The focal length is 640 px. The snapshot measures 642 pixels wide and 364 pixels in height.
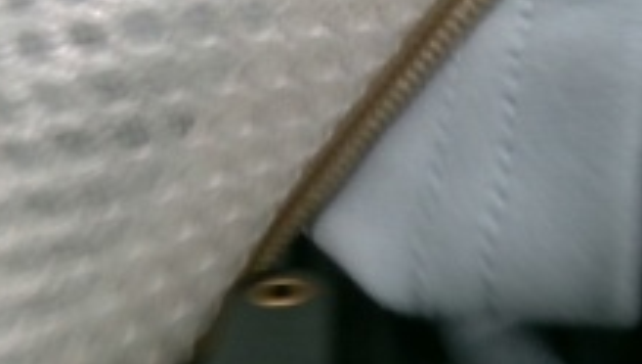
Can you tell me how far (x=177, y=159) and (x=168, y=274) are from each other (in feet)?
0.05

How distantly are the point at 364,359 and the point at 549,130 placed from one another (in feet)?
0.12

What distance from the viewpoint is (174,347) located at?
89mm

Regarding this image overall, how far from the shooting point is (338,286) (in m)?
0.08

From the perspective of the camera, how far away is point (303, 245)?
8.4 centimetres

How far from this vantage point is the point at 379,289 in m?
0.08

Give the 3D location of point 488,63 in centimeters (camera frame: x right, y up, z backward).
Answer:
(2.0, 1.4, -7.2)

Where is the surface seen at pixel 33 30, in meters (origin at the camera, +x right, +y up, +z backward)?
(-0.035, 0.019, -0.081)

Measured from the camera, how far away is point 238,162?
3.26 inches

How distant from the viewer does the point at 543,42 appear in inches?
2.74

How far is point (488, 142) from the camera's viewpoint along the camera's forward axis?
71 mm

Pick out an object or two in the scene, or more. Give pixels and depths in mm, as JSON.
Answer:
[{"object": "pale blue garment", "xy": [537, 157], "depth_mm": 70}]

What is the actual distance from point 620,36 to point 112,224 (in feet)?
0.21

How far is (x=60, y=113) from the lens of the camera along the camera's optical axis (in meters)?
0.08
